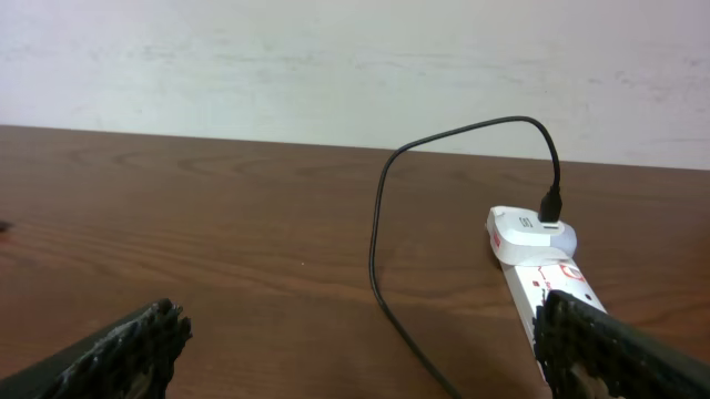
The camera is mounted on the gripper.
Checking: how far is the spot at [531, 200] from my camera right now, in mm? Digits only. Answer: 474
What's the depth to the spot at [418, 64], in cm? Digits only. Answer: 54.2
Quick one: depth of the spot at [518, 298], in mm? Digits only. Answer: 317
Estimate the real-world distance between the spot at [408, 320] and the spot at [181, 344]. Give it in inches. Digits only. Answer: 9.6
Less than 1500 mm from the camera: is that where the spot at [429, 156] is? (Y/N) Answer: Y.
